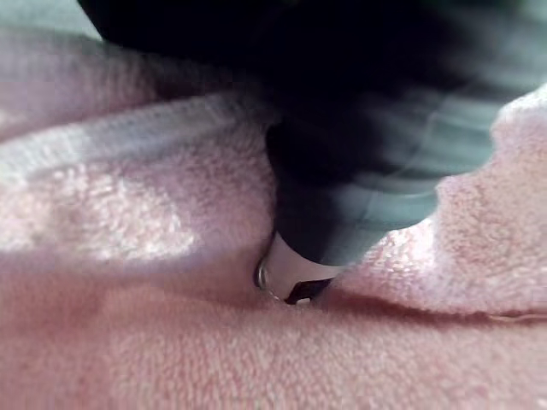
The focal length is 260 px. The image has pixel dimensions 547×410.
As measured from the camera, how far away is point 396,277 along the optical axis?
0.252 ft

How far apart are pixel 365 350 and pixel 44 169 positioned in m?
0.109

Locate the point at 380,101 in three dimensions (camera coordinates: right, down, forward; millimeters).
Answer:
(19, -21, 47)

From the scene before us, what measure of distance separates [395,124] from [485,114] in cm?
1.6

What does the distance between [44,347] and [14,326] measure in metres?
0.012

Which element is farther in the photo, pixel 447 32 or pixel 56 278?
pixel 56 278

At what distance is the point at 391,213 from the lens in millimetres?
63

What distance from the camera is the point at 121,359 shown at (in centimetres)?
7.7

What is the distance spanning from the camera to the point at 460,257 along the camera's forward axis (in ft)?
0.244

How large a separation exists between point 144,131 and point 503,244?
4.19 inches

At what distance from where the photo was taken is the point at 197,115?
75 mm

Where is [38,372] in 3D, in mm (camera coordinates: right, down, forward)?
(-68, 45, 73)

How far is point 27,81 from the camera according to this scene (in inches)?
3.18

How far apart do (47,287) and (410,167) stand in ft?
0.362

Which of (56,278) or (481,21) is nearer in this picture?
(481,21)

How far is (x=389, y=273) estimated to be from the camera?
0.254 feet

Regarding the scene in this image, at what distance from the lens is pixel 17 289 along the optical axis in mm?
81

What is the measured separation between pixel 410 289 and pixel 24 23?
0.155m

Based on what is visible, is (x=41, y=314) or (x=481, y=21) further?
(x=41, y=314)

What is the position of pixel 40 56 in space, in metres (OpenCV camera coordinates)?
(-0.075, -0.050, 0.081)

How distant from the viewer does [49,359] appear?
3.01 inches
